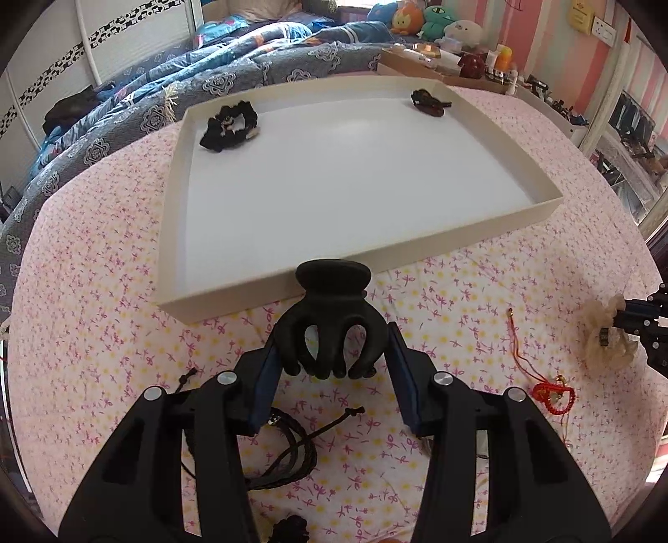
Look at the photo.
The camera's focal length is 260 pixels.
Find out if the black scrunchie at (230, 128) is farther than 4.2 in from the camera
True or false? True.
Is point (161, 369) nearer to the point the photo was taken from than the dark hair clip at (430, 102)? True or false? True.
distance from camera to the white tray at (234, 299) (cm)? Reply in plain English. The distance from the camera to the white tray at (234, 299) is 12.6 cm.
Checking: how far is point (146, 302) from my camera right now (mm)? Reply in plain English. From the lens, point (146, 302) is about 140 mm away.
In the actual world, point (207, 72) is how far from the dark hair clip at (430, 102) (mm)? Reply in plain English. distance from point (207, 72) to the dark hair clip at (430, 102) is roughly 575 mm
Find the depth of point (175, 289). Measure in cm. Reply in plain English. Seen from the camera, point (175, 289) lies at a depth of 13.2 cm.
